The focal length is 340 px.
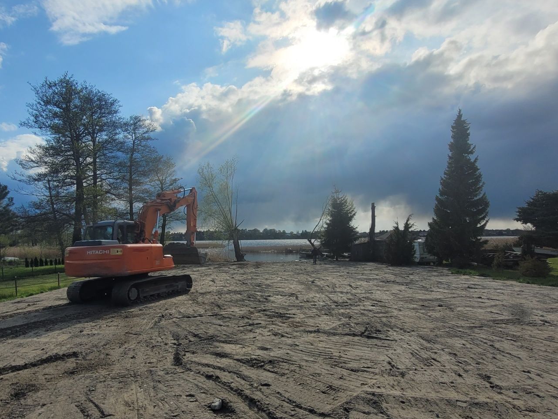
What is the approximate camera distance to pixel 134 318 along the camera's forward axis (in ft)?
25.5

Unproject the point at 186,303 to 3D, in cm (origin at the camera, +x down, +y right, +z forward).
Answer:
(288, -284, 976)

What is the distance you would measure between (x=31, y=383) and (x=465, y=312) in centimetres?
923

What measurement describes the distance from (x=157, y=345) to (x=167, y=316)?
8.05 ft

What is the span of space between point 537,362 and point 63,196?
27087mm

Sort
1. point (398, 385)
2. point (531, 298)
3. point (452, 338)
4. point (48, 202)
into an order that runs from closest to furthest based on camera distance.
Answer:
point (398, 385) → point (452, 338) → point (531, 298) → point (48, 202)

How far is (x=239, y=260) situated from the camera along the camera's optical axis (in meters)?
32.8

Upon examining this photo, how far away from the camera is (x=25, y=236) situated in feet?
80.7

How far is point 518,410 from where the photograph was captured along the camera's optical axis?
3725 mm

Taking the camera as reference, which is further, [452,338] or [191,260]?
[191,260]

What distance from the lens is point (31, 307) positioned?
9.61 meters

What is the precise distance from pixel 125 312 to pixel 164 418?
6054 mm

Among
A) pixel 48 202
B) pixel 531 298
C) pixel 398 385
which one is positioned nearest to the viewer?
pixel 398 385

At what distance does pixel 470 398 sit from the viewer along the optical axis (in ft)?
13.0

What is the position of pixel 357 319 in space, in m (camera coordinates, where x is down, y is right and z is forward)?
(2.56, 1.73, 7.81)

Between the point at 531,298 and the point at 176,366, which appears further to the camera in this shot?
the point at 531,298

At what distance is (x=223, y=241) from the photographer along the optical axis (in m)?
36.3

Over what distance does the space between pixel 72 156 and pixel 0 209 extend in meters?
8.04

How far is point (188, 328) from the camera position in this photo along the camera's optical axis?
680 centimetres

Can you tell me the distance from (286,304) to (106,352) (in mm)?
5266

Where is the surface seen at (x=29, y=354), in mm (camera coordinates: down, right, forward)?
(2478, -4263, 5114)

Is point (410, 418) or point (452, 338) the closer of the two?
point (410, 418)

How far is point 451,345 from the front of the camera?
19.6ft
